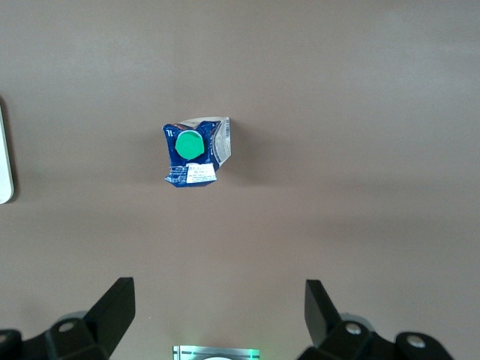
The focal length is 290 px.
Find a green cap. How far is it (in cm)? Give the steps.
Pixel: (189, 145)
Opposite edges: (184, 130), (193, 157)
Span in pixels = sqrt((193 - 184)^2 + (157 - 130)^2) = 28 px
True span ≈ 3.3 cm
Distance = focal length * true span / span in pixels = 290 * 3.3 / 28 = 34.2 cm
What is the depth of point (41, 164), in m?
0.557
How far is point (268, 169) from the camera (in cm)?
54.5
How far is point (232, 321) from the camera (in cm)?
63.2
